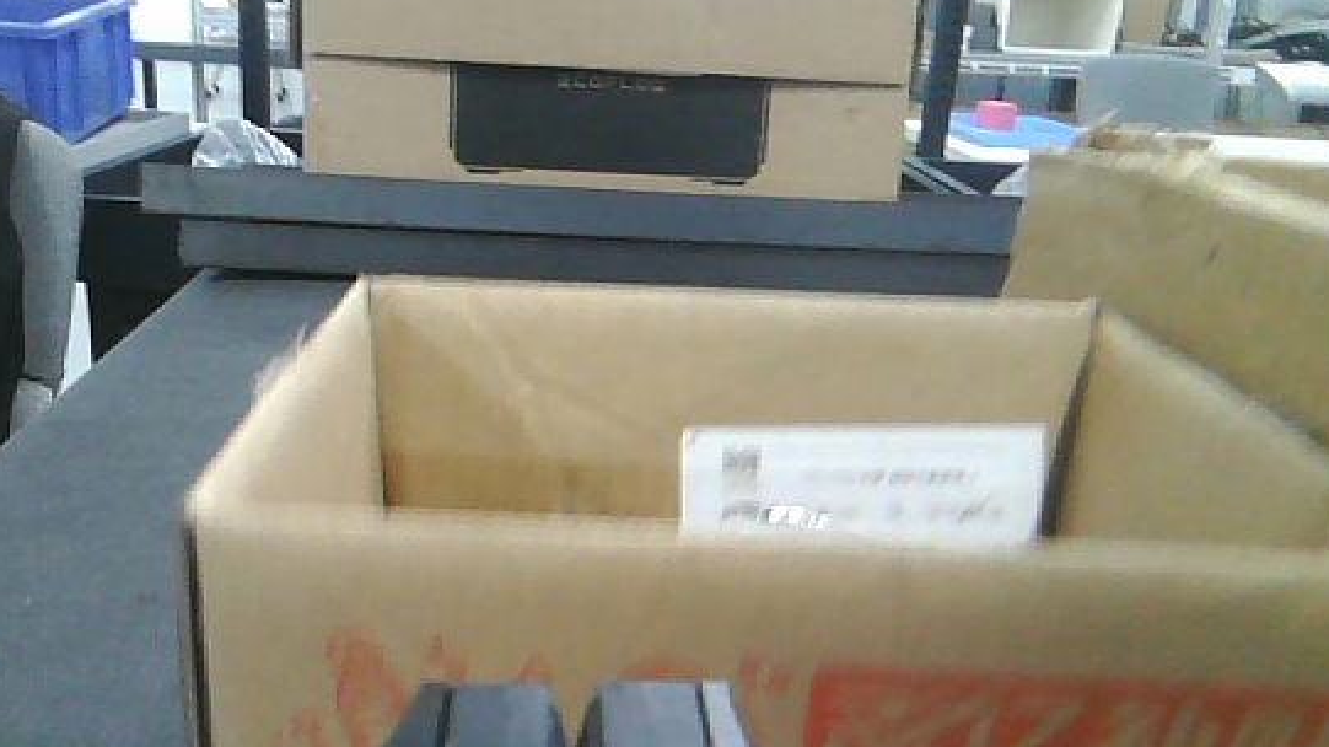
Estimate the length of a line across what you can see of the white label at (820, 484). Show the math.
Real span: about 10.2 cm
Edges: (681, 484), (1047, 484)
Span in the image = 1047 - 681 = 366 px
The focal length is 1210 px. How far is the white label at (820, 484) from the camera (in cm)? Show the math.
Depth = focal length * real span / span in the image = 1210 * 10.2 / 366 = 33.7 cm
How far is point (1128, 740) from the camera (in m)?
0.20
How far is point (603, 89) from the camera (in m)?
0.94
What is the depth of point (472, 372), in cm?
33.1
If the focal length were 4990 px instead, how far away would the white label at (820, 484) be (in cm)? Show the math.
Depth = focal length * real span / span in the image = 4990 * 10.2 / 366 = 139.1 cm
